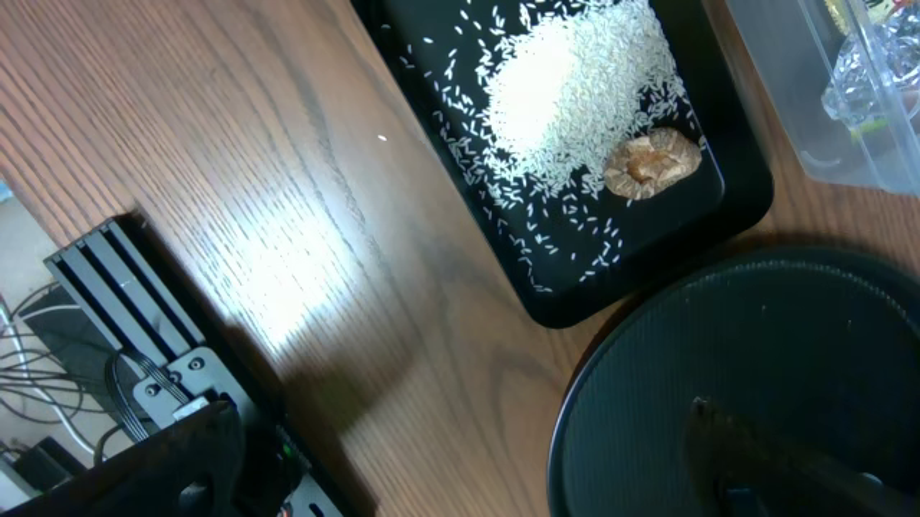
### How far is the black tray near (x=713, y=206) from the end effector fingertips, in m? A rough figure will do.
0.32 m

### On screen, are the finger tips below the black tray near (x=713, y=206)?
yes

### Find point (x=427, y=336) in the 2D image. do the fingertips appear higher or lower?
lower

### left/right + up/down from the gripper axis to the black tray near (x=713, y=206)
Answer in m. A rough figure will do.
right by 0.19 m; down by 0.05 m

